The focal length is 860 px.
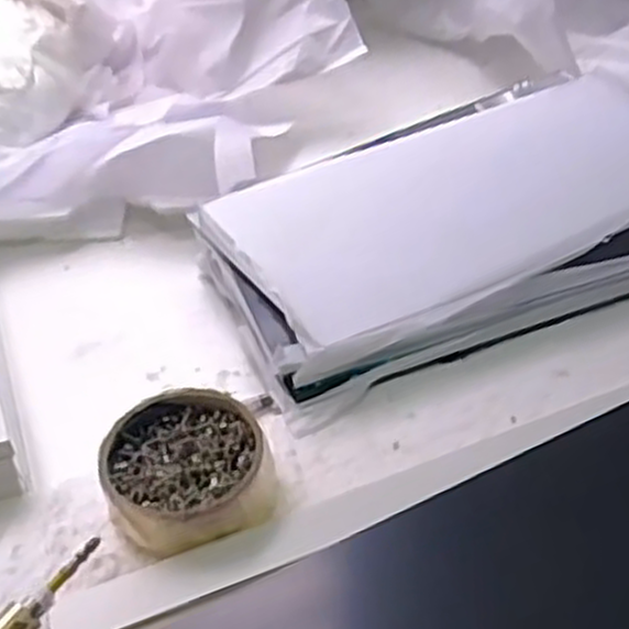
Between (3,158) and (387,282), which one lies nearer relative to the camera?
(387,282)

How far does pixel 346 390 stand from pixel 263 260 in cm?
10.9

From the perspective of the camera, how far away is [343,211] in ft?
1.958

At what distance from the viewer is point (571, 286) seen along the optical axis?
0.559 meters

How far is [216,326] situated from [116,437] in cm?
15.2

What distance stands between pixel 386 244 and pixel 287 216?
0.247 ft

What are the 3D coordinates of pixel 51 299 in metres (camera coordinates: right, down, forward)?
(-0.184, -0.007, 0.636)

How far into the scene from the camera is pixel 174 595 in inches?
16.32

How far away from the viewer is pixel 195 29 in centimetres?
84.0

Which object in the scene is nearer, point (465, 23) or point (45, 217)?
point (45, 217)

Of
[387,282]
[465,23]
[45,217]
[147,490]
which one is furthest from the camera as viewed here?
[465,23]

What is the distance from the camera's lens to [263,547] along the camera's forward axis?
43.4cm

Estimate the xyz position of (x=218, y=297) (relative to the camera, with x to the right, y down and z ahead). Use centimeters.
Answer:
(-6.5, -1.0, 61.3)

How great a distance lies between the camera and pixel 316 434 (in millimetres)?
496

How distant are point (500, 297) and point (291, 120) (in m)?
0.323

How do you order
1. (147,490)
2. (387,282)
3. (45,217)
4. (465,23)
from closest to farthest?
1. (147,490)
2. (387,282)
3. (45,217)
4. (465,23)

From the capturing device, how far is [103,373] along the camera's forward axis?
57.5 centimetres

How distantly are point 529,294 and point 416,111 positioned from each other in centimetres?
29.5

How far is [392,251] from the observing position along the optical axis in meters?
0.560

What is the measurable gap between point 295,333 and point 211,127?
21.1cm

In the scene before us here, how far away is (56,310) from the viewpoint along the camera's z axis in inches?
24.63

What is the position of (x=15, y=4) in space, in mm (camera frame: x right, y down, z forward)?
(-249, -256, 804)
